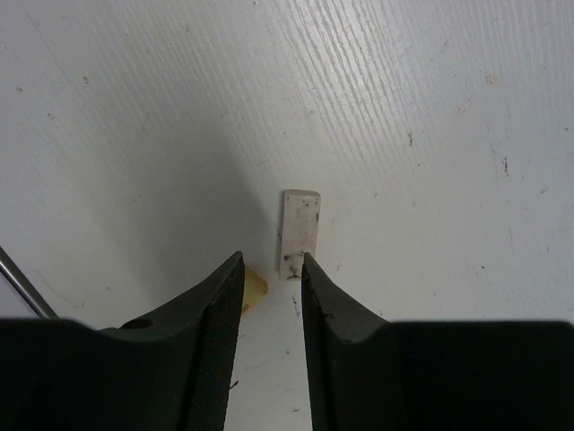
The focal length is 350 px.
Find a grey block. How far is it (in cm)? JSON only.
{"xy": [300, 233], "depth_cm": 20.4}
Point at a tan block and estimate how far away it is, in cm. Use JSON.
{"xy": [256, 285], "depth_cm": 21.5}
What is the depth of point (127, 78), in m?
0.181
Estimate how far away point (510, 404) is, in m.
0.029
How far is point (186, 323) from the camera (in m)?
0.075
